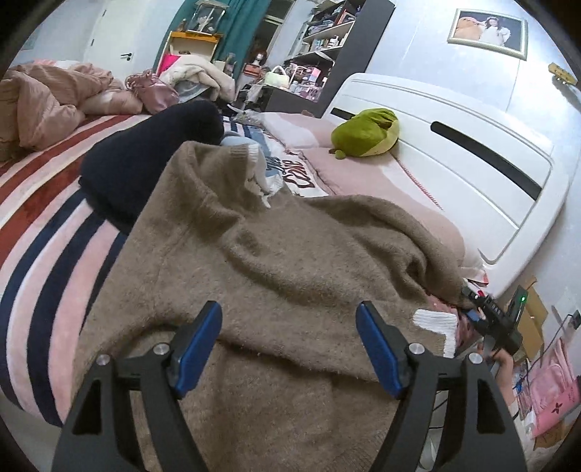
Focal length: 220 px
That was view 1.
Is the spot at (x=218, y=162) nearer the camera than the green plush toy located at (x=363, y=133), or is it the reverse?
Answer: That's the spot at (x=218, y=162).
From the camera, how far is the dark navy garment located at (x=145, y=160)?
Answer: Estimated at 24.6 cm.
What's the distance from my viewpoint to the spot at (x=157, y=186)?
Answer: Maybe 23.3 cm.
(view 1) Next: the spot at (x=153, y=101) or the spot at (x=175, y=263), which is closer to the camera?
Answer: The spot at (x=175, y=263) is in front.
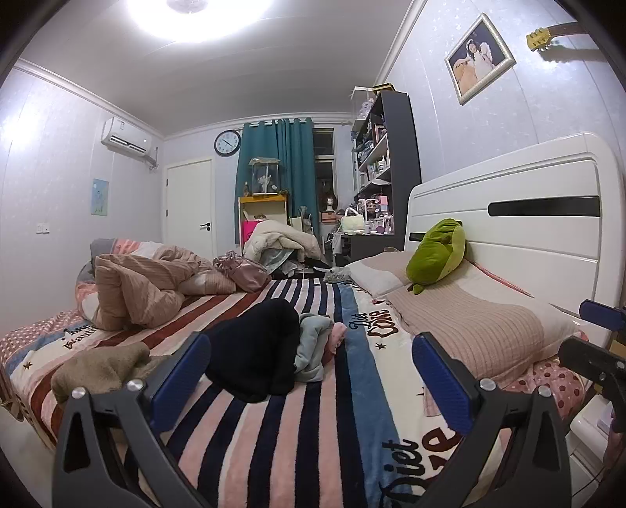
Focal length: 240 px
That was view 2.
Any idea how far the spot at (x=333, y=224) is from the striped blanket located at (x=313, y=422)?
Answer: It comes to 308.9 cm.
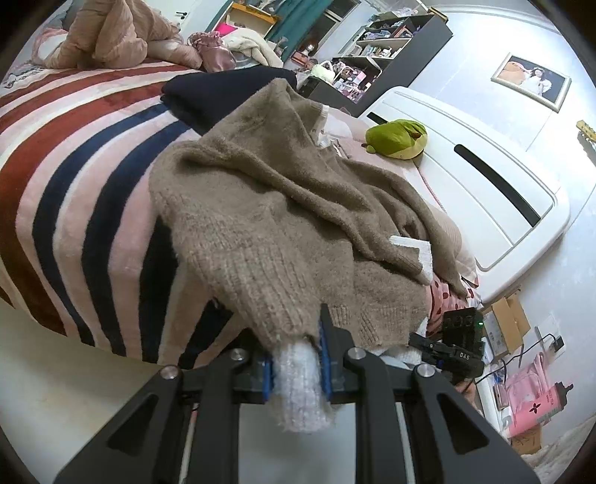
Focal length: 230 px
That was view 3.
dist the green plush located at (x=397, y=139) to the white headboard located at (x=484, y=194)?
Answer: Close to 42.1 cm.
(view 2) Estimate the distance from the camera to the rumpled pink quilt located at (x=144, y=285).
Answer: That's 70.1 cm.
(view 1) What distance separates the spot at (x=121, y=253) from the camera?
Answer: Roughly 18.1 cm.
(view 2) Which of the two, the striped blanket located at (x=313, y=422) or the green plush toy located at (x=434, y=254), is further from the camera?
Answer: The green plush toy is the farther one.
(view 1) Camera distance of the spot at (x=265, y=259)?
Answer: Somewhere near 23.1 cm.
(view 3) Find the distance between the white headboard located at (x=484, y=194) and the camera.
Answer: Somewhere near 64.2 cm.
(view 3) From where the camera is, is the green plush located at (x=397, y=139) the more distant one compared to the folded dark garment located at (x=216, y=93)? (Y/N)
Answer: Y
